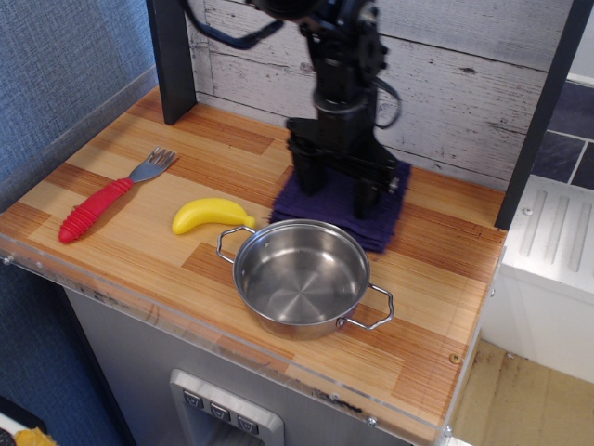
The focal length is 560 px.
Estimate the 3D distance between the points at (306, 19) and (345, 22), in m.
0.03
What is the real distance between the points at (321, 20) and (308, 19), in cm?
1.4
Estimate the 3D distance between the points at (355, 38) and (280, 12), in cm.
8.0
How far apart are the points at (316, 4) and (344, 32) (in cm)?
5.7
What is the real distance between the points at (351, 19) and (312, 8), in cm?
5.7
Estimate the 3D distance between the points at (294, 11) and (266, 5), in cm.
1.5
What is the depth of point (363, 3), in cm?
34.7
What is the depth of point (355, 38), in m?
0.36
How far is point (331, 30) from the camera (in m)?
0.33
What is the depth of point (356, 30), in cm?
35.3
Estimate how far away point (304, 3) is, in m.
0.29
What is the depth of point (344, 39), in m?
0.35
